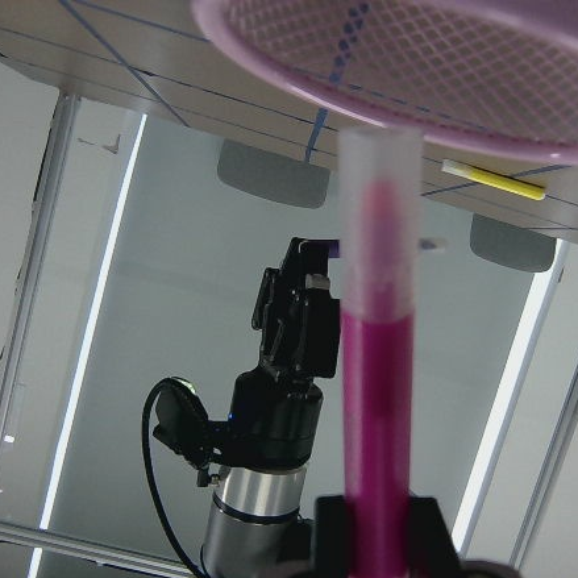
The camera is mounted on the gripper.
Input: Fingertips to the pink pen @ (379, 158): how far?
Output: 97 mm
